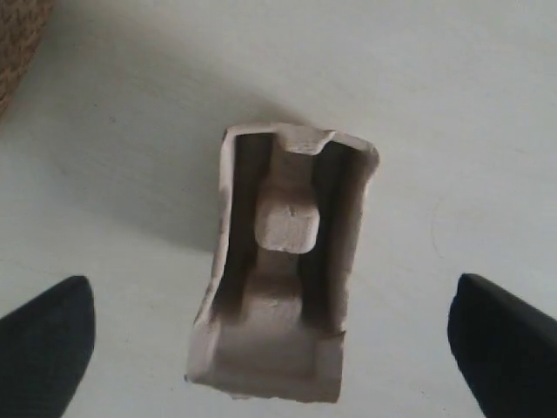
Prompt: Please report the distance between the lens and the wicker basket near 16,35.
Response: It's 16.6 cm away.

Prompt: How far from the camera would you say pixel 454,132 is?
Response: 21.5 cm, roughly.

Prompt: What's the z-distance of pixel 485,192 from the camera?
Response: The depth is 22.2 cm.

